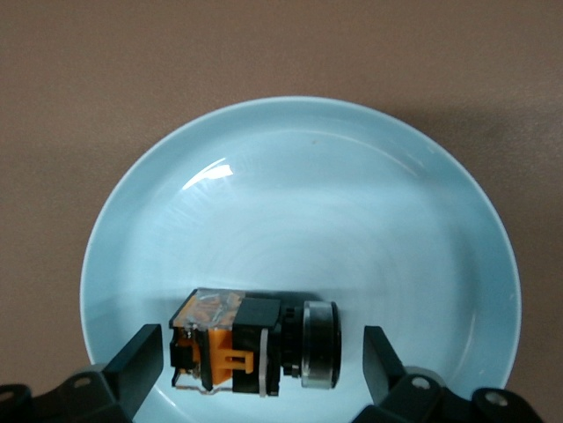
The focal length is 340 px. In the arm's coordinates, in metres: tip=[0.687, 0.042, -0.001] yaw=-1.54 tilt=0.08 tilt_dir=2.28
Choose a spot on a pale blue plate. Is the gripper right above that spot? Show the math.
Pale blue plate: at (352, 203)
Going straight down, the gripper lands at: (262, 344)
Offset right in the picture ≈ 0.041 m
Offset up in the picture ≈ 0.069 m
Picture right, in the arm's axes = (cos(yaw), sin(yaw)) = (cos(-1.54), sin(-1.54)) = (0.031, -1.000)
Picture up, in the arm's axes = (-sin(yaw), cos(yaw)) = (1.000, 0.031)
Move = offset right × picture right + offset up × picture up = 0.041 × (0.031, -1.000) + 0.069 × (1.000, 0.031) = (0.070, -0.039) m
New position = tip + move = (0.687, 0.042) + (0.070, -0.039) = (0.757, 0.003) m
Length of the move = √(0.070² + (-0.039)²) = 0.080 m
Lined up (within 0.02 m)? 0.080 ≥ 0.02, so no
